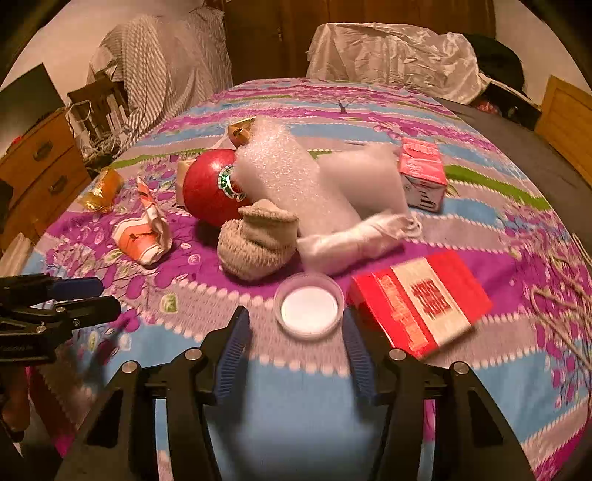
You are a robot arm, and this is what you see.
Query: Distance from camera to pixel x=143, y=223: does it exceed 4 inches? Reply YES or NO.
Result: YES
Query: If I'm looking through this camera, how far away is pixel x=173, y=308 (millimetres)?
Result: 139 millimetres
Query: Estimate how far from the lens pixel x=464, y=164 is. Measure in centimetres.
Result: 28.2 centimetres
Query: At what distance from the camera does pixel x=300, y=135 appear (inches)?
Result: 13.6 inches
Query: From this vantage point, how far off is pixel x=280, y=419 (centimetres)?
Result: 9.1 centimetres
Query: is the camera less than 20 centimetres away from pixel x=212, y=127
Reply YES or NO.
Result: NO
